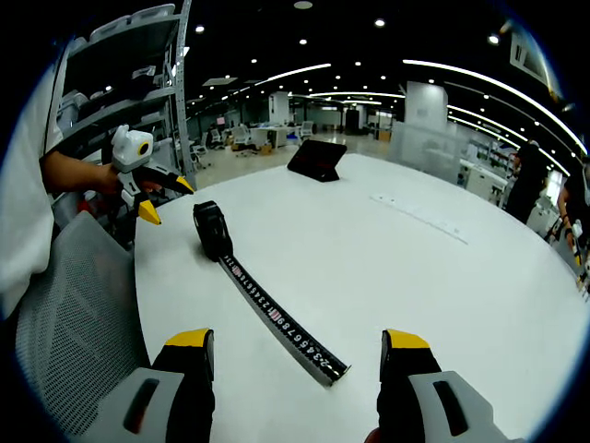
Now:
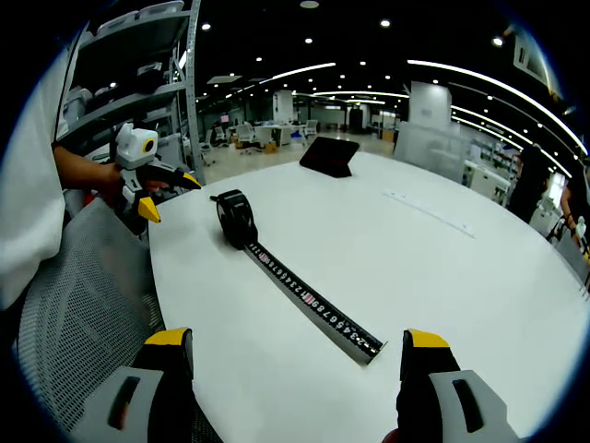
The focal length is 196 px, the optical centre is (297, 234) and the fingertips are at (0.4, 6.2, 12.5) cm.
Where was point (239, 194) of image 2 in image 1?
[213, 206]
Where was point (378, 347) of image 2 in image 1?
[342, 369]
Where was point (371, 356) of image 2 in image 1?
[334, 379]
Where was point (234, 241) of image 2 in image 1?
[209, 253]
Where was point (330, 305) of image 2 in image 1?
[295, 323]
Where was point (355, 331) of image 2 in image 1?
[319, 352]
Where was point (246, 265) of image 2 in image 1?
[220, 278]
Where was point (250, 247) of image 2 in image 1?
[224, 259]
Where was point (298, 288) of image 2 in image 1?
[265, 303]
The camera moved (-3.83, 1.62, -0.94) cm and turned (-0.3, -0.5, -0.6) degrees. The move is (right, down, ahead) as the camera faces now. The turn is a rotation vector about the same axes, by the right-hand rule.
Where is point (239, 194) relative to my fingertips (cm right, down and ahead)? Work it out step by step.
Same point in image 1: (213, 206)
Lens distortion: too large to triangulate
Estimated depth ≈ 29.9 cm
Right of the camera ≈ -9.4 cm
Down from the camera ≈ -6.4 cm
Offset = (right, down, depth) - fingertips = (-9.4, -6.4, 29.9) - (0.4, 6.2, 12.5) = (-9.8, -12.6, 17.4) cm
Would the fingertips close on that exact spot? no
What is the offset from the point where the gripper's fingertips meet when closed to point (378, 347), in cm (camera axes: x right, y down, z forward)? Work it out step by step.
Same point in image 1: (342, 369)
Lens distortion: too large to triangulate
Estimated depth ≈ 16.1 cm
Right of the camera ≈ 8.1 cm
Down from the camera ≈ 11.3 cm
Offset = (right, down, depth) - fingertips = (8.1, 11.3, 16.1) - (0.4, 6.2, 12.5) = (7.7, 5.1, 3.6) cm
Would the fingertips close on that exact spot? no
